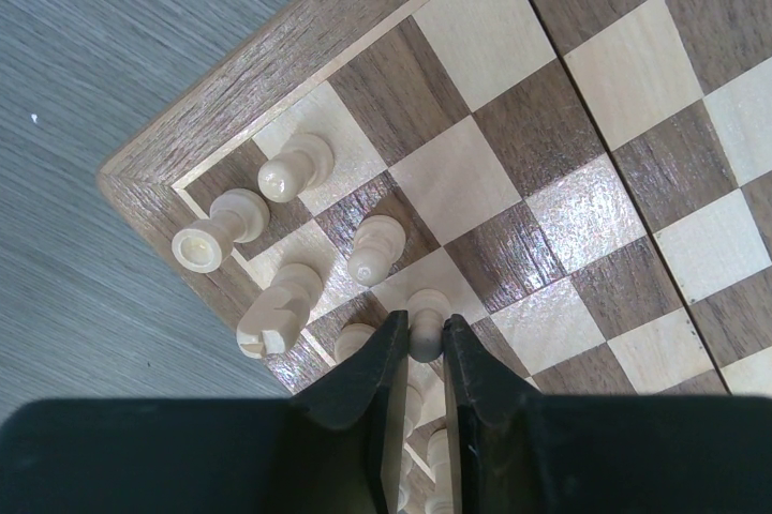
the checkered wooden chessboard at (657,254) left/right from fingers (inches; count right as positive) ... 3.0
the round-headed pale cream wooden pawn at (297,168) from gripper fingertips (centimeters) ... 6.1
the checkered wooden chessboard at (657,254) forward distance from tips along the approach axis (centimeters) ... 1.5
